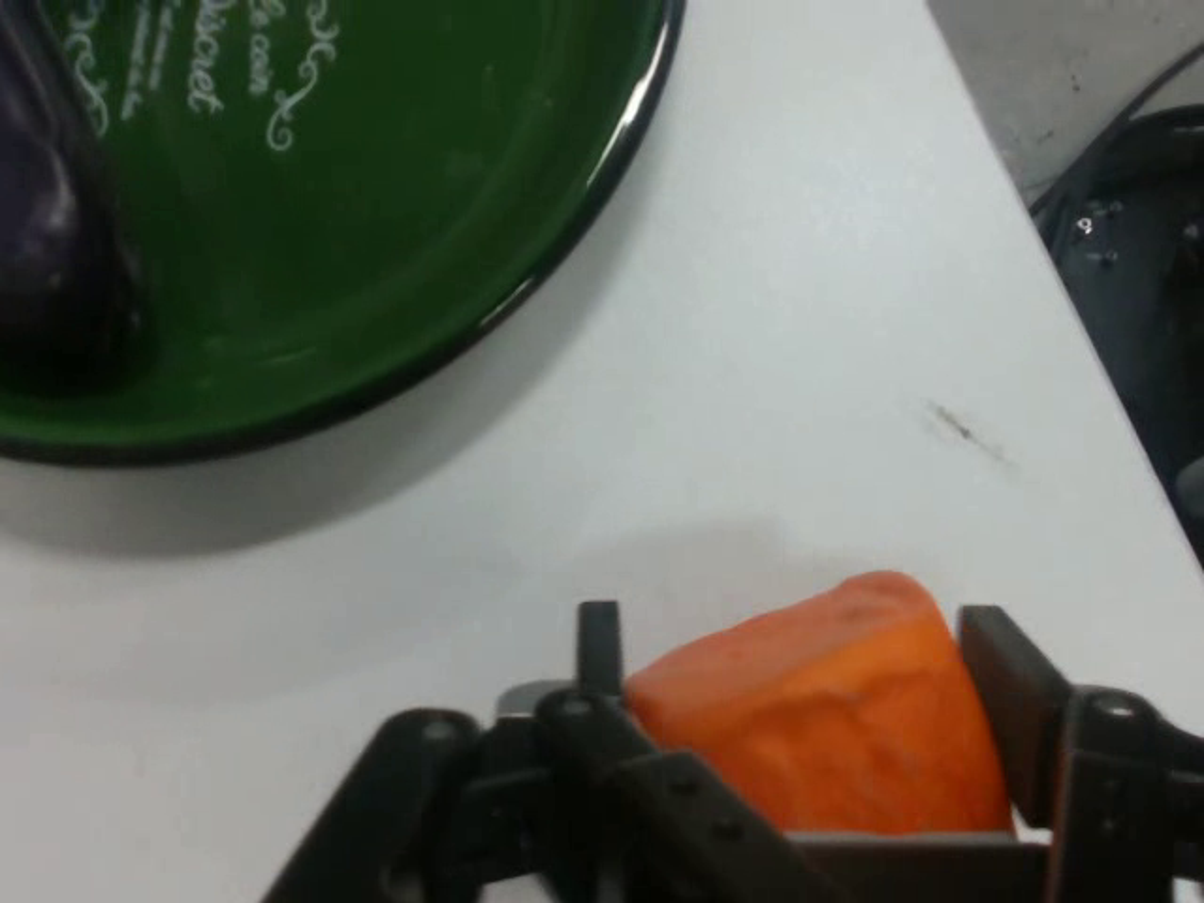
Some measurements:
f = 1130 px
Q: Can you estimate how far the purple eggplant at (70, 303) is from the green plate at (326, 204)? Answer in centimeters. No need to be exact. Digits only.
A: 6
